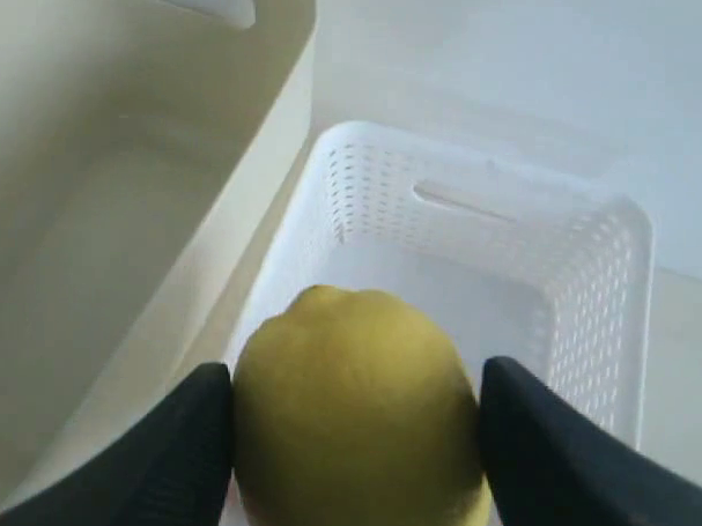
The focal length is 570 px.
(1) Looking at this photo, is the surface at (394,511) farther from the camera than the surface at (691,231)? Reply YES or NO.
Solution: NO
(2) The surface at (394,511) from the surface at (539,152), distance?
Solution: Roughly 225 mm in a straight line.
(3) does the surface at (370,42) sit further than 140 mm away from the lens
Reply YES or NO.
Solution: YES
